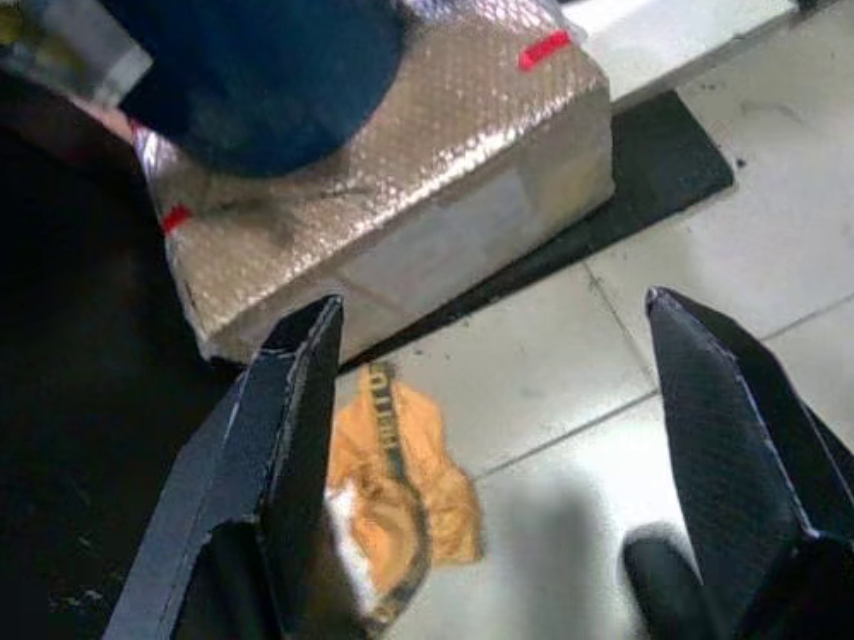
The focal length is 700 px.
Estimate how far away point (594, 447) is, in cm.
72.4
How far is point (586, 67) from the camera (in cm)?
57.5
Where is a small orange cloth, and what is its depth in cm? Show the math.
Pixel: (413, 507)
Edge pixels: (347, 508), (458, 467)
Size in the image = √((458 − 347)² + (508 − 467)²) = 118 px
Actual size ≈ 12.5 cm
Distance from the camera = focal length × actual size / size in the image = 700 × 12.5 / 118 = 74.2 cm
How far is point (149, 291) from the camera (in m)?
0.619
